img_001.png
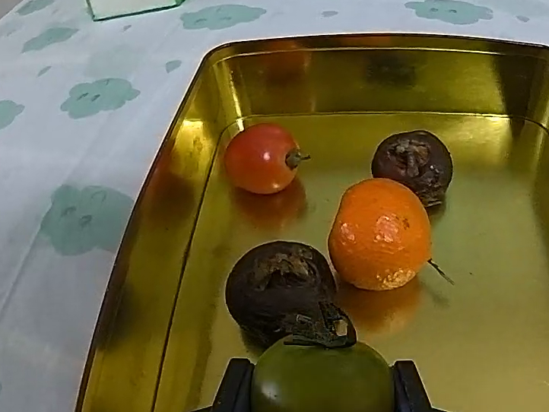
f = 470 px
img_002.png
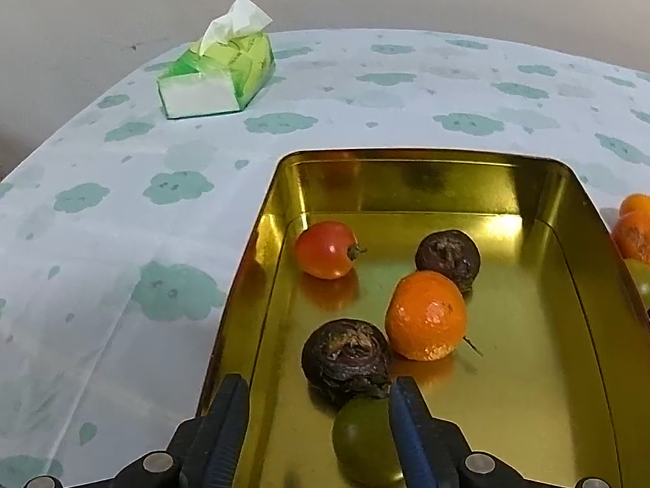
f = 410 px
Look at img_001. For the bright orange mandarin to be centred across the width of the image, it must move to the left.
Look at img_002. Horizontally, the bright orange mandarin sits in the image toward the right.
